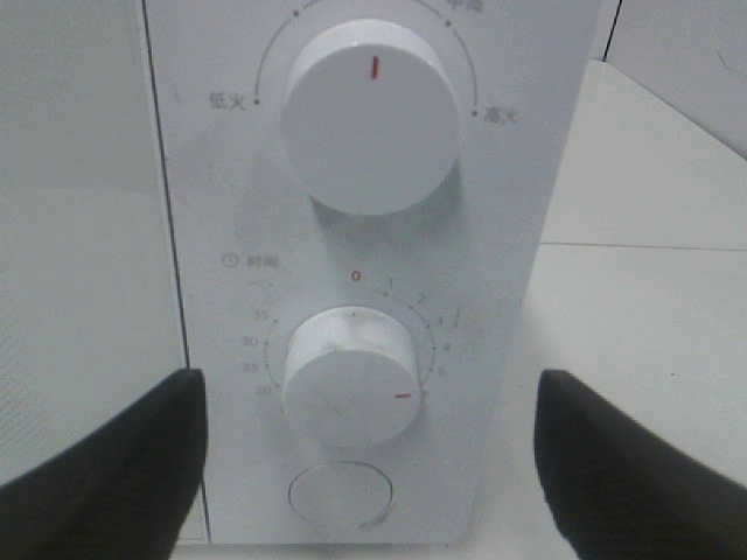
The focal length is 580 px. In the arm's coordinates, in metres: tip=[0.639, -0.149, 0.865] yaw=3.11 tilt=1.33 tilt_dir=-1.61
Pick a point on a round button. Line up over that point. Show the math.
Round button: at (341, 494)
Where the gripper would land: below the picture
Error right in the picture ≈ -0.006 m
Error up in the picture ≈ 0.037 m
Picture right, in the arm's axes = (cos(yaw), sin(yaw)) = (cos(3.11), sin(3.11)) = (-1.000, 0.032)
Picture up, in the arm's axes = (-sin(yaw), cos(yaw)) = (-0.032, -1.000)
Move = error right × picture right + error up × picture up = -0.006 × (-1.000, 0.032) + 0.037 × (-0.032, -1.000) = (0.005, -0.037) m
Target = tip + move = (0.639, -0.149) + (0.005, -0.037) = (0.644, -0.186) m
Distance to move = √(0.005² + (-0.037)²) = 0.037 m
Lined up to begin with (within 0.02 m)? 0.037 ≥ 0.02, so no
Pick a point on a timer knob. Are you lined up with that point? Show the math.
Timer knob: at (351, 378)
Where the gripper would land: below the picture
Error right in the picture ≈ -0.004 m
Error up in the picture ≈ 0.024 m
Picture right, in the arm's axes = (cos(yaw), sin(yaw)) = (cos(3.11), sin(3.11)) = (-1.000, 0.032)
Picture up, in the arm's axes = (-sin(yaw), cos(yaw)) = (-0.032, -1.000)
Move = error right × picture right + error up × picture up = -0.004 × (-1.000, 0.032) + 0.024 × (-0.032, -1.000) = (0.003, -0.024) m
Target = tip + move = (0.639, -0.149) + (0.003, -0.024) = (0.642, -0.173) m
Distance to move = √(0.003² + (-0.024)²) = 0.024 m
Lined up (within 0.02 m)? 0.024 ≥ 0.02, so no
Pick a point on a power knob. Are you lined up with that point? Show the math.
Power knob: at (371, 117)
Where the gripper would land: below the picture
Error right in the picture ≈ -0.002 m
Error up in the picture ≈ 0.028 m
Picture right, in the arm's axes = (cos(yaw), sin(yaw)) = (cos(3.11), sin(3.11)) = (-1.000, 0.032)
Picture up, in the arm's axes = (-sin(yaw), cos(yaw)) = (-0.032, -1.000)
Move = error right × picture right + error up × picture up = -0.002 × (-1.000, 0.032) + 0.028 × (-0.032, -1.000) = (0.001, -0.028) m
Target = tip + move = (0.639, -0.149) + (0.001, -0.028) = (0.640, -0.177) m
Distance to move = √(0.001² + (-0.028)²) = 0.028 m
Lined up (within 0.02 m)? 0.028 ≥ 0.02, so no
